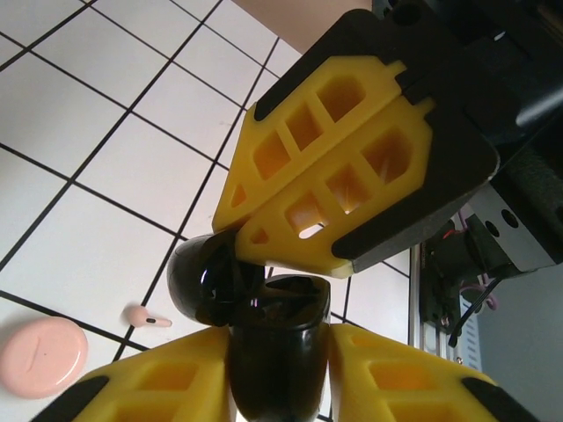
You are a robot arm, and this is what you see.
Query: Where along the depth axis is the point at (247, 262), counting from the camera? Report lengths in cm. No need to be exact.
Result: 10
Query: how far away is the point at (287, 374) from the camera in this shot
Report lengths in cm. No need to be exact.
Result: 7
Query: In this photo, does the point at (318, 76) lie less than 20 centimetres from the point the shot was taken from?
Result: yes
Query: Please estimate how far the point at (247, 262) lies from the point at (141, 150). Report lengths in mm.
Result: 285
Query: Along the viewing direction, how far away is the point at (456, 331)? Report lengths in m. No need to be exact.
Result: 0.45
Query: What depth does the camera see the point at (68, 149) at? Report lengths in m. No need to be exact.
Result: 0.30
